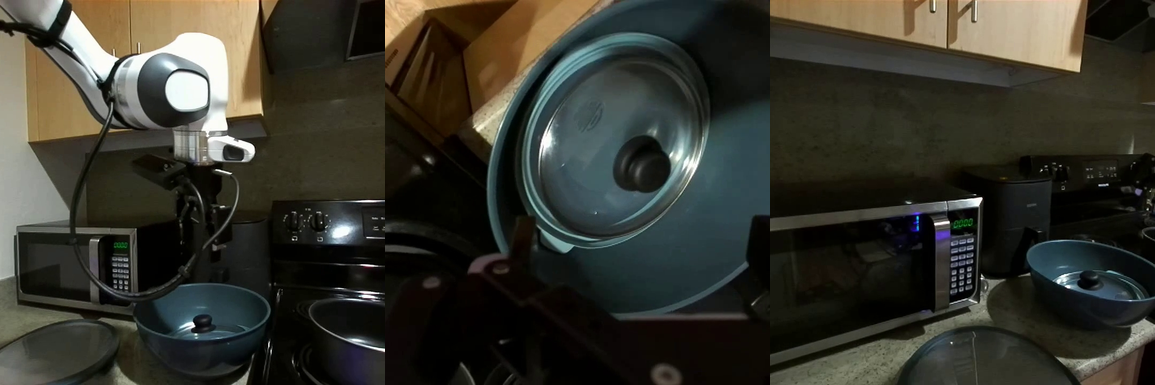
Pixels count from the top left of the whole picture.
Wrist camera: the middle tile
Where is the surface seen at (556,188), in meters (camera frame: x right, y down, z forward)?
(-0.021, -0.004, 0.381)

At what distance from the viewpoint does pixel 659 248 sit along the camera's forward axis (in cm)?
43.7

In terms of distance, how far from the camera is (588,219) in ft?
1.354

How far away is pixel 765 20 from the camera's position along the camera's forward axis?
29.2cm

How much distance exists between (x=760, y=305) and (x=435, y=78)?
48.7 centimetres

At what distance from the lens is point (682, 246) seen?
432 millimetres

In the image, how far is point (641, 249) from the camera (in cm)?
43.8

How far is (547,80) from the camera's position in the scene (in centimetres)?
32.7

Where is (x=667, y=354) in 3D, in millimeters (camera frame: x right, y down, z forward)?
(17, 31, 74)

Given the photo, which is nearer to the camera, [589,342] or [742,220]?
[589,342]

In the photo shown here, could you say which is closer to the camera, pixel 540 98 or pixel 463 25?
pixel 540 98

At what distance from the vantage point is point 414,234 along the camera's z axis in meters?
0.364

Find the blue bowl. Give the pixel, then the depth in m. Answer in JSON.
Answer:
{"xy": [757, 161], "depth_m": 0.406}

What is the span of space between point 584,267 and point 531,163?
13.0 cm

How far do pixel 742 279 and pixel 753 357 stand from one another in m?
0.350

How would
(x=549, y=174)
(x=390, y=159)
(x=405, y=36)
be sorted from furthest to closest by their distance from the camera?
(x=405, y=36)
(x=549, y=174)
(x=390, y=159)

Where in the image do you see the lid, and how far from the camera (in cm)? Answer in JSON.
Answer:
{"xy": [596, 144], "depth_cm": 37.5}

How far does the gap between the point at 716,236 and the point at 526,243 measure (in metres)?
0.337

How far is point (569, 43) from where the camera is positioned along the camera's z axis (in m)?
0.267
